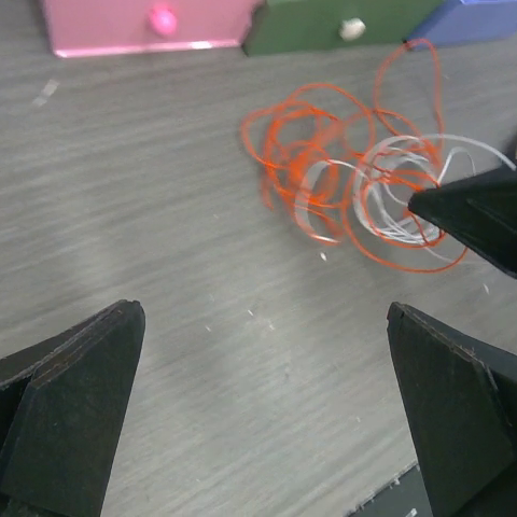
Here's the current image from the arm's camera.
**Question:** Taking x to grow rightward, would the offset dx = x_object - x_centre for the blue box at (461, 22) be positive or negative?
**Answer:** positive

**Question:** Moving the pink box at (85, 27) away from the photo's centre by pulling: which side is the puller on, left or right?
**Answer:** left

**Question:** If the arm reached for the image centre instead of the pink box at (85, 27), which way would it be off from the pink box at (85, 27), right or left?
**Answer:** right

